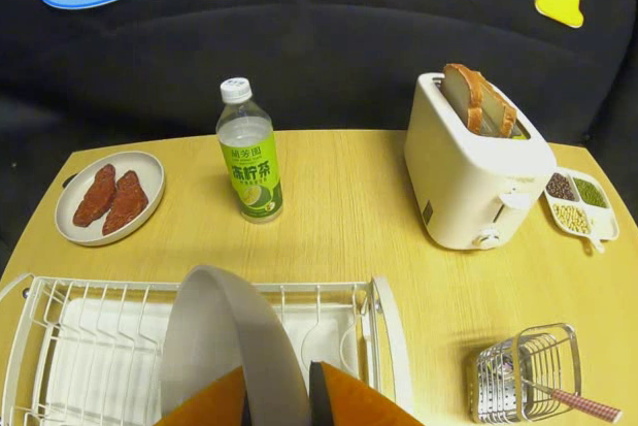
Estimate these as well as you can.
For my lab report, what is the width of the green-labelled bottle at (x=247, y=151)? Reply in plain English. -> Approximately 0.059 metres.
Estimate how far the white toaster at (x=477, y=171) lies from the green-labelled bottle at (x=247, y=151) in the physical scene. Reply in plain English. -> Close to 0.237 metres.
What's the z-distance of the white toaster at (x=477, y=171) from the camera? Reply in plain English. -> Close to 0.287 metres.
